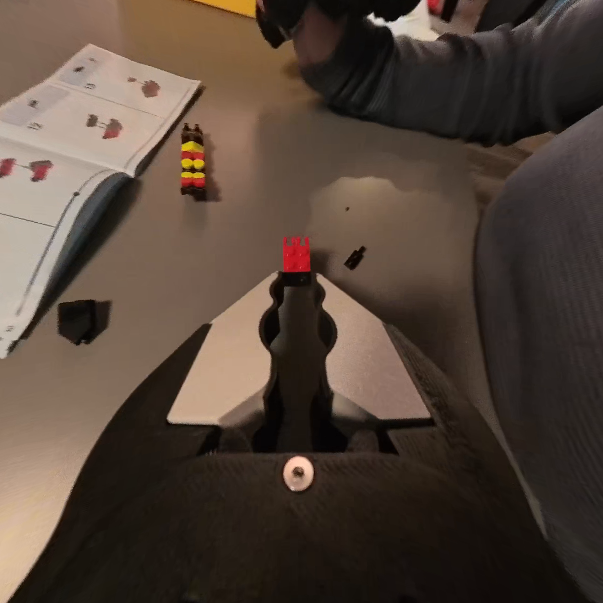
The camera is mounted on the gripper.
Question: Figure out whether the spot at pixel x=300, y=242 or the spot at pixel x=388, y=11 is nearer the camera.
Answer: spot at pixel x=300, y=242

Question: If I'm looking through this camera, how far away is the spot at pixel x=264, y=255, in cm? Digits only.
Answer: 18.2

Question: Estimate how far the spot at pixel x=94, y=71 lies from the spot at pixel x=80, y=95 in the physical scene. Give it in cm. Digits only.
Answer: 3.5

Question: What's the camera-distance offset of the spot at pixel x=94, y=71 beyond the spot at pixel x=489, y=318, in cm? Digits only.
Answer: 3.5

Question: What's the depth to the spot at pixel x=80, y=95, in cm? Digits only.
Answer: 20.4

